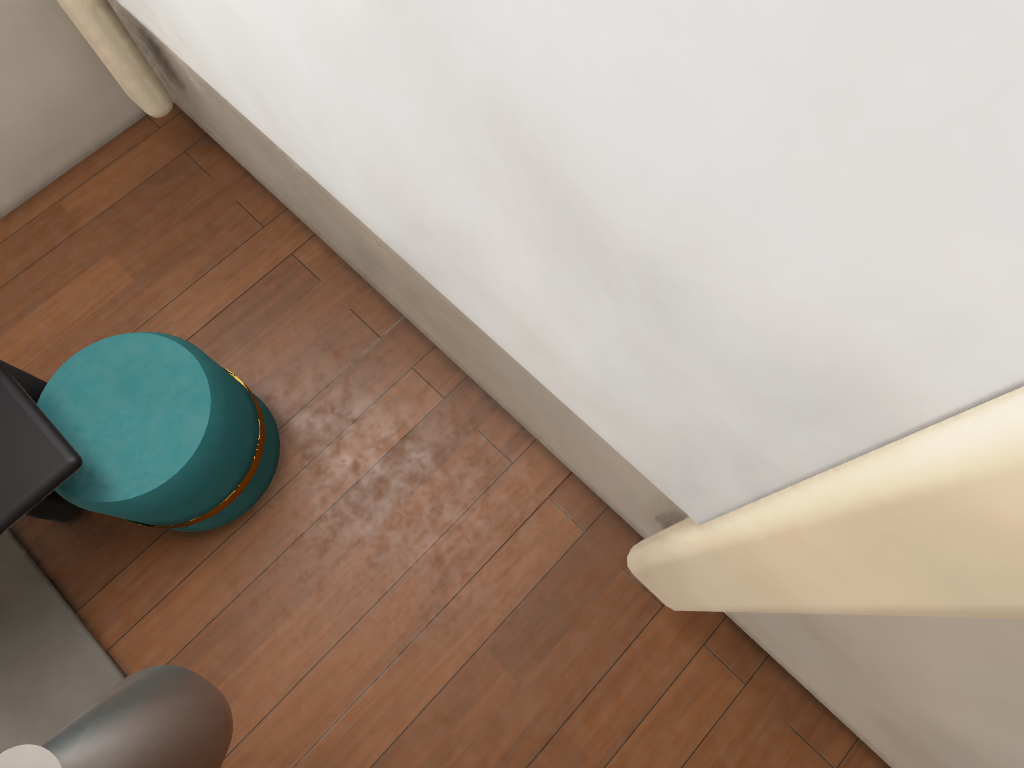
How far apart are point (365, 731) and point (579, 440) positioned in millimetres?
921

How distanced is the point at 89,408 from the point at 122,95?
1.247 metres

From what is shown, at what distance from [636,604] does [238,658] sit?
1.059 meters

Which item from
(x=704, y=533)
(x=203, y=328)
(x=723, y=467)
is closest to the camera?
(x=723, y=467)

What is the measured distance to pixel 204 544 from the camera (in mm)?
1819

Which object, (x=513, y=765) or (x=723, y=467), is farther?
(x=513, y=765)

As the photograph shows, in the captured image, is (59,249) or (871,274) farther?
(59,249)

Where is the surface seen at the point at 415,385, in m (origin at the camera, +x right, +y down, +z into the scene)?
(-0.288, 0.004, 1.969)

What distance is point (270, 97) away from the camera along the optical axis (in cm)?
97.2

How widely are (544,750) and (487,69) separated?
164.3 cm

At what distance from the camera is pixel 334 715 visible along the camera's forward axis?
66.29 inches

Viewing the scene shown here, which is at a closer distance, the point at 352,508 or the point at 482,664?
the point at 482,664

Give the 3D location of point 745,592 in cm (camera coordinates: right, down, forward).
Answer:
(33.3, 29.8, 94.2)

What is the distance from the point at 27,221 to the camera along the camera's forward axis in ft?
7.035

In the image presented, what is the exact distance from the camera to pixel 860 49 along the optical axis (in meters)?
0.283

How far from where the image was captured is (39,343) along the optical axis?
2.008m

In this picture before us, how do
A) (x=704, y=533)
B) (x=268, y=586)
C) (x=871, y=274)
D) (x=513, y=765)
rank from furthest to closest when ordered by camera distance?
(x=268, y=586), (x=513, y=765), (x=704, y=533), (x=871, y=274)

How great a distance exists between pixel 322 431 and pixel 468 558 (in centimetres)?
56.2

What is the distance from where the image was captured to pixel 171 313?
204.1cm

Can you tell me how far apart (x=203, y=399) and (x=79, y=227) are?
1080 millimetres

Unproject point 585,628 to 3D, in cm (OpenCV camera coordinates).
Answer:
(19.5, 65.0, 175.2)

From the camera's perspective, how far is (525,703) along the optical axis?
66.69 inches

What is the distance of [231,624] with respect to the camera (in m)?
1.753
